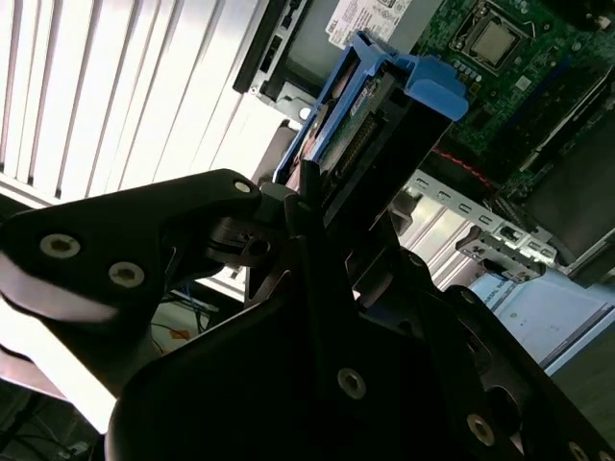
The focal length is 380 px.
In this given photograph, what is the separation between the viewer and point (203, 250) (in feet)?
0.345

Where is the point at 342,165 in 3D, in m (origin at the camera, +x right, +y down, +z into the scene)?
(0.013, -0.022, 0.135)

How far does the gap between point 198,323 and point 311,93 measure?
144.7 cm

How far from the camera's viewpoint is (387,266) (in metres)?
0.126

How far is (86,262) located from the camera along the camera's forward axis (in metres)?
0.069

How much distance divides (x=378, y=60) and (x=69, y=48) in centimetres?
44.2

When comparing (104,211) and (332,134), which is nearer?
(104,211)

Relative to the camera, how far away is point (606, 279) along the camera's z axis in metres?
0.545

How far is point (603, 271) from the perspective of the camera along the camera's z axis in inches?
13.27

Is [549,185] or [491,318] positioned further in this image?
[549,185]

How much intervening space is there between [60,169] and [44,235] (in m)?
0.542

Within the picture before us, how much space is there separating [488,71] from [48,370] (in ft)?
1.468

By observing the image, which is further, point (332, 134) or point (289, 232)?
point (332, 134)

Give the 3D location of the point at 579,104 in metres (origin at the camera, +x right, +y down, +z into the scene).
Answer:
(0.251, -0.114, 0.345)

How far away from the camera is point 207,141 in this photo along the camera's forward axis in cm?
48.3

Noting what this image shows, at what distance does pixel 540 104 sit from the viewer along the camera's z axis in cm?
38.7

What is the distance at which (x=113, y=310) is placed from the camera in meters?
0.065
